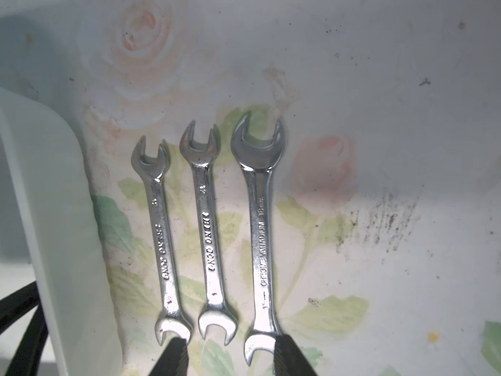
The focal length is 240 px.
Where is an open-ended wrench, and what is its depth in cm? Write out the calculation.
Position in the image: (258, 157)
Endpoints: (257, 140), (257, 349)
Span in pixels = 349 - 140 = 209 px
True span ≈ 14.4 cm
Distance = focal length · true span / span in pixels = 240 · 14.4 / 209 = 16.5 cm
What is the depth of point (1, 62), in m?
0.186
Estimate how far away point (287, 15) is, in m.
0.151
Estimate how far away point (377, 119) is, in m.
0.151
